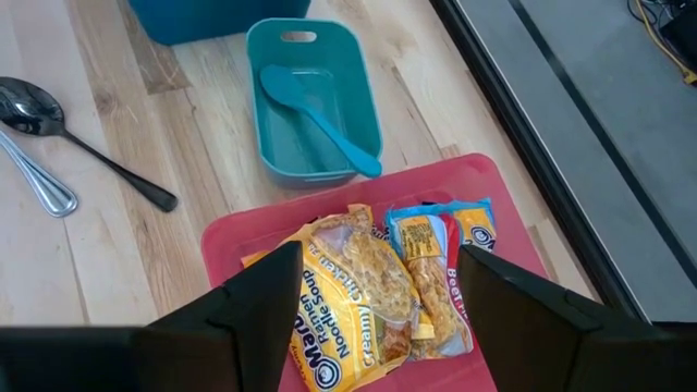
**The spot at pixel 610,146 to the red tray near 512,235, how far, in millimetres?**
About 1896 mm apart.

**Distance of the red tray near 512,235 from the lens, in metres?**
The depth is 0.315 m.

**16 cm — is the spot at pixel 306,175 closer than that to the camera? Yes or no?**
no

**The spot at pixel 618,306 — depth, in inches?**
It's about 14.6 in away.

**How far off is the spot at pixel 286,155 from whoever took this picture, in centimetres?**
It's 34.3 cm away.

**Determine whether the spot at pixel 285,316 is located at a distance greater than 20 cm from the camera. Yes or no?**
no

